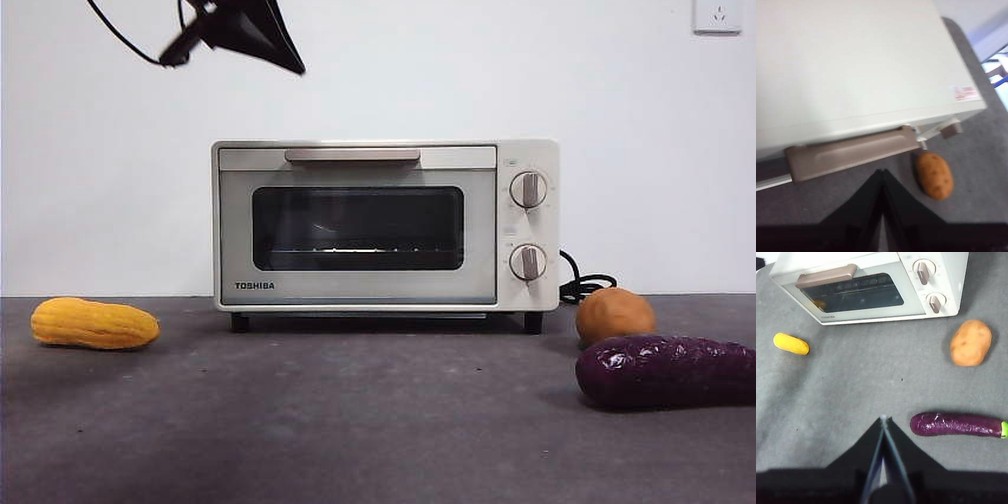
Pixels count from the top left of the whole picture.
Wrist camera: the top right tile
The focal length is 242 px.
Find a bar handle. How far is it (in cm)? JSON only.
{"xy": [851, 153], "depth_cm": 21.0}
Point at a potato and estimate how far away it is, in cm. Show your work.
Location: (935, 175)
Opposite edges: (926, 151), (942, 199)
Apparent size = √((942 − 926)² + (199 − 151)²) = 51 px
Actual size ≈ 9.3 cm
Depth = focal length × actual size / apparent size = 242 × 9.3 / 51 = 44.1 cm
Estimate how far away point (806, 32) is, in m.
0.224
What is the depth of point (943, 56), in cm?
33.2
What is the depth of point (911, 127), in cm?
27.7
